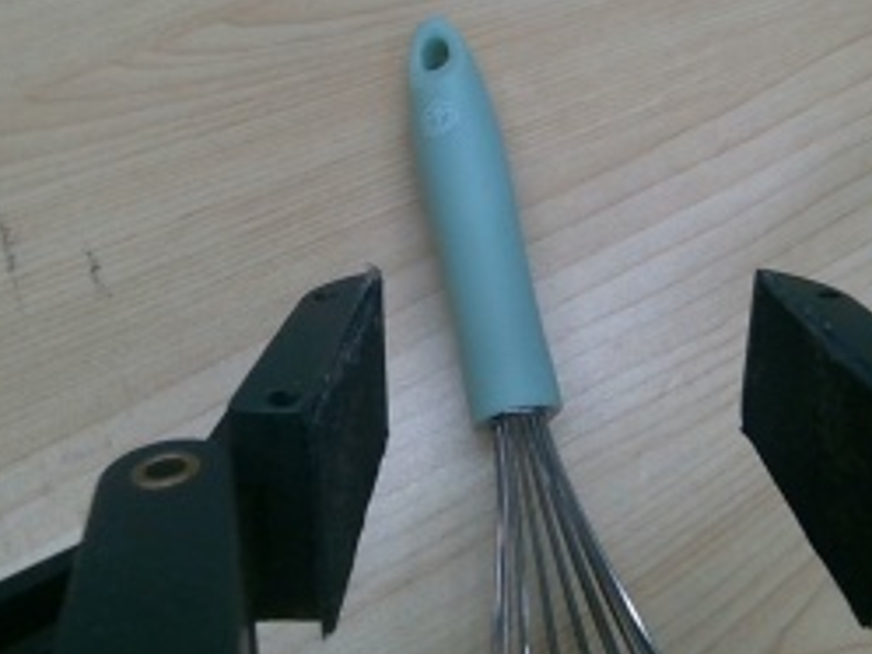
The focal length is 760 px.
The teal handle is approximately 0.8 inches in width.
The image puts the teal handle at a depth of 7.9 inches.
